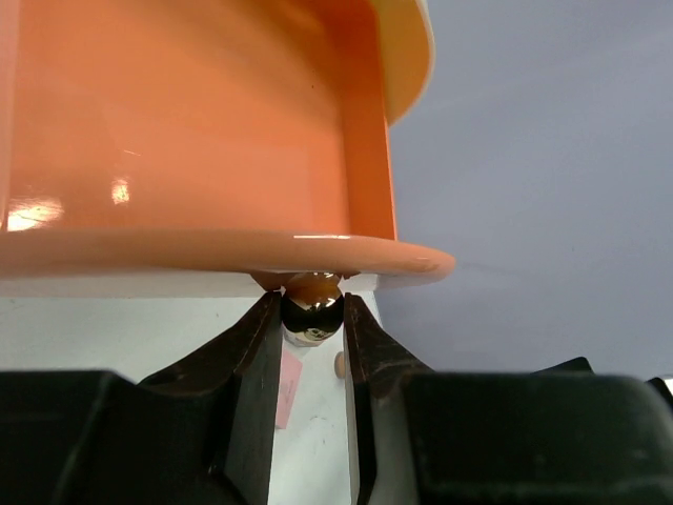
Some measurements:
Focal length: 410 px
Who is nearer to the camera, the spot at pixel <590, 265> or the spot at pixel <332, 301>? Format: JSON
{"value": "spot at pixel <332, 301>"}
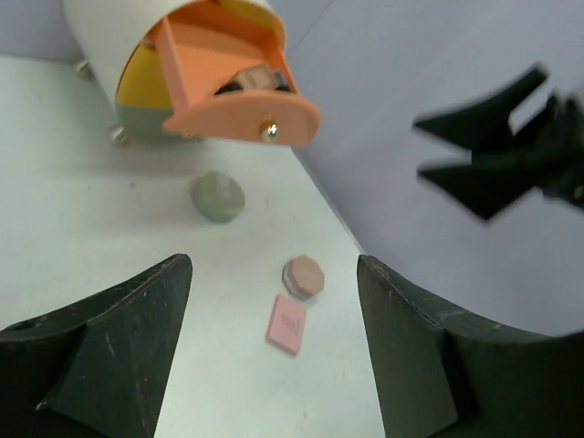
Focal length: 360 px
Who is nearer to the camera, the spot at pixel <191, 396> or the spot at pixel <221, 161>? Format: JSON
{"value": "spot at pixel <191, 396>"}
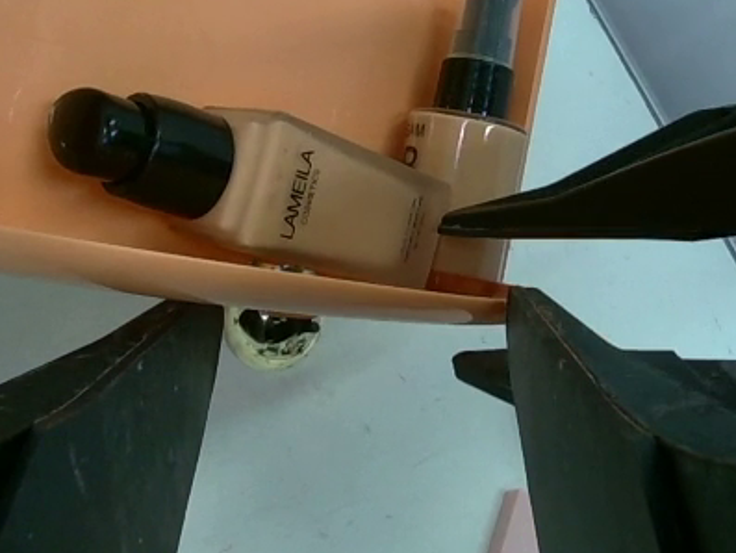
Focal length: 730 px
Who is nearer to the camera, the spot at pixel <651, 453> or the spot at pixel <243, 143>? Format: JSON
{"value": "spot at pixel <651, 453>"}
